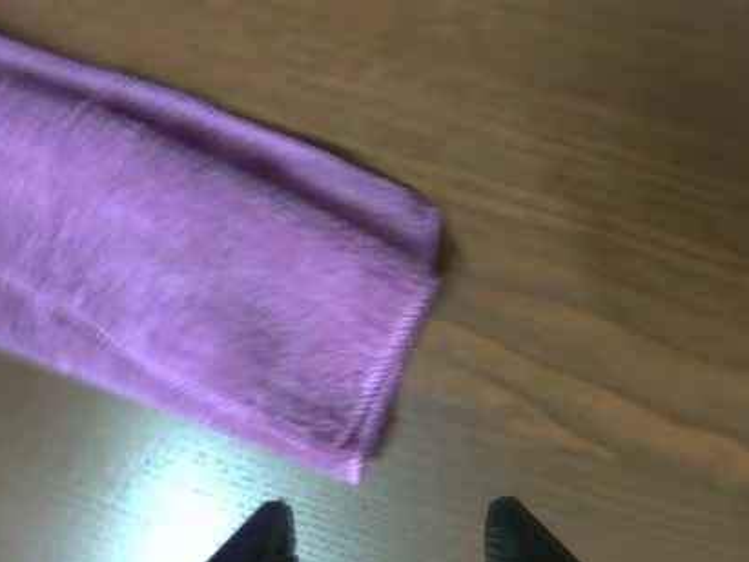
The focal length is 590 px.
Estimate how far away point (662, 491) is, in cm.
22.8
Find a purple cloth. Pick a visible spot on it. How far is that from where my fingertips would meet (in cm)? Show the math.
Where the fingertips would meet: at (381, 543), depth ≈ 9.5 cm
Purple cloth: at (62, 210), depth ≈ 24.3 cm
Forward = object depth - fingertip depth = 24.3 - 9.5 = 14.8 cm
Right of the fingertips ≈ -13.2 cm
Down from the fingertips ≈ -8.2 cm
Distance = sqrt(forward^2 + right^2 + down^2) = sqrt(14.8^2 + (-13.2)^2 + (-8.2)^2) = 21.5 cm
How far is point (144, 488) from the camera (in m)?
0.247
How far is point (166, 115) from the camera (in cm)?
23.7
